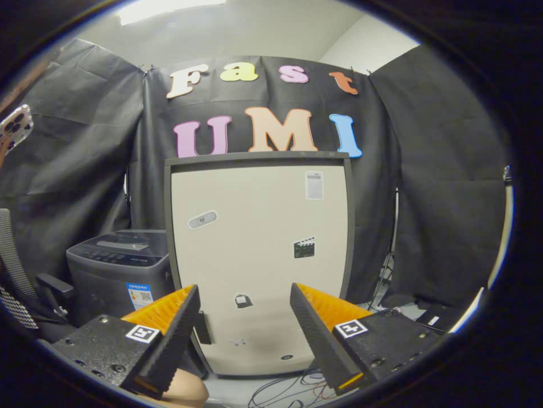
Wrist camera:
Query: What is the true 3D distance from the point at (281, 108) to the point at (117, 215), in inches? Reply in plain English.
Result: ~38.6 in
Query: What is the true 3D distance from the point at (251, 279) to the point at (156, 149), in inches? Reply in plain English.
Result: ~32.6 in
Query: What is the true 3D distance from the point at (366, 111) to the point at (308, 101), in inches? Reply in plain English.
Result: ~14.5 in
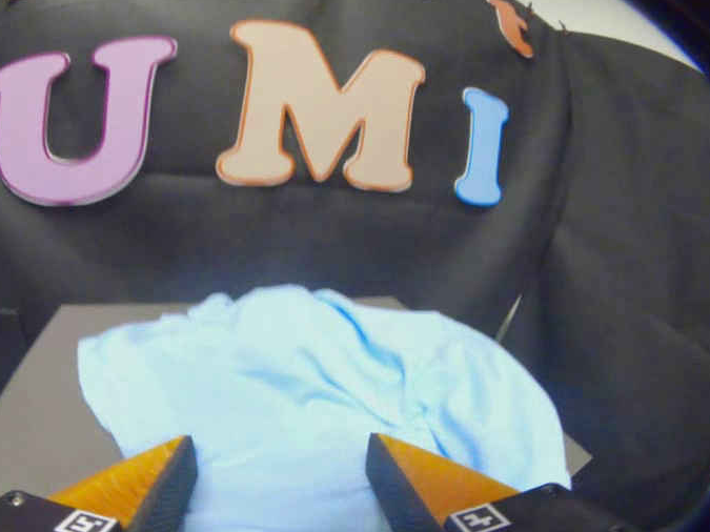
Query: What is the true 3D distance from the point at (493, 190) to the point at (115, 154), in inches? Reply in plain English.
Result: ~25.8 in
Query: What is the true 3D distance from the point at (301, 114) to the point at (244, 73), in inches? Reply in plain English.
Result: ~4.1 in
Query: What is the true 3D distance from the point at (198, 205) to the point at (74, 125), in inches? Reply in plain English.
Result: ~9.1 in
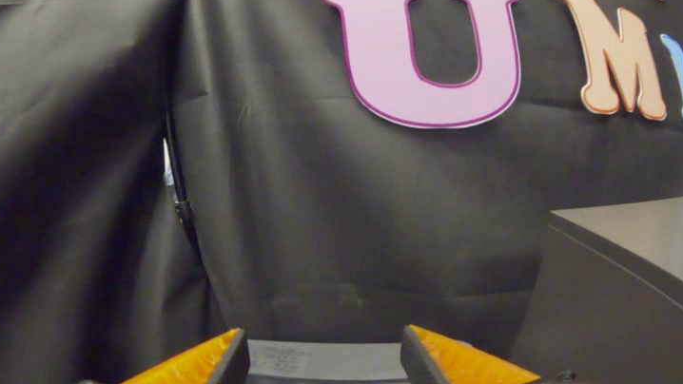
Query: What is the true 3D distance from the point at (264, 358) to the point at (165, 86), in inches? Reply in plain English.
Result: ~17.7 in
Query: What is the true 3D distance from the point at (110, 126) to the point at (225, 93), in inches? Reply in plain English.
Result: ~6.7 in
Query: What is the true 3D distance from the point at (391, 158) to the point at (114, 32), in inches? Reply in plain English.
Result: ~16.9 in
